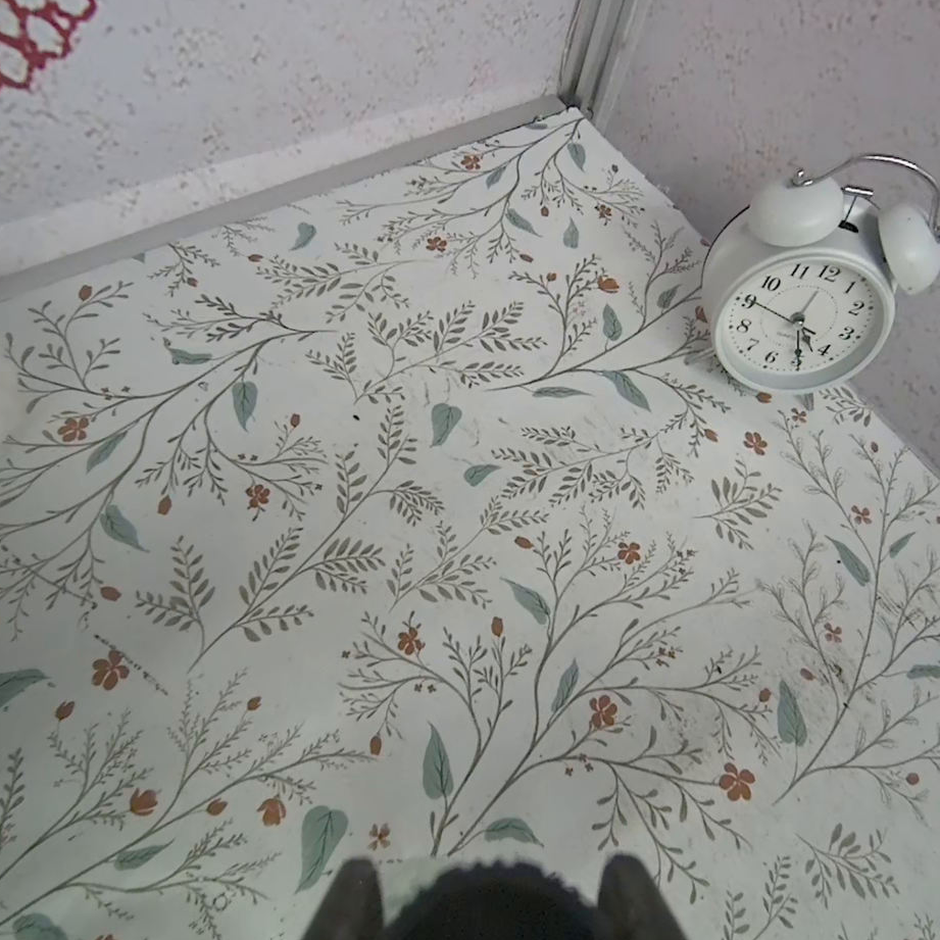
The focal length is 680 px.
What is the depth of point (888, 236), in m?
0.380
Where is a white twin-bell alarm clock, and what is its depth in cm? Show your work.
Location: (809, 265)
Edges: (746, 209), (892, 323)
Apparent span = √((892 − 746)² + (323 − 209)²) = 185 px
True span ≈ 10.7 cm
Depth = focal length × true span ÷ apparent span = 680 × 10.7 ÷ 185 = 39.3 cm
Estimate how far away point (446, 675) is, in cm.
34.2
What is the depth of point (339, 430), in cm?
39.4
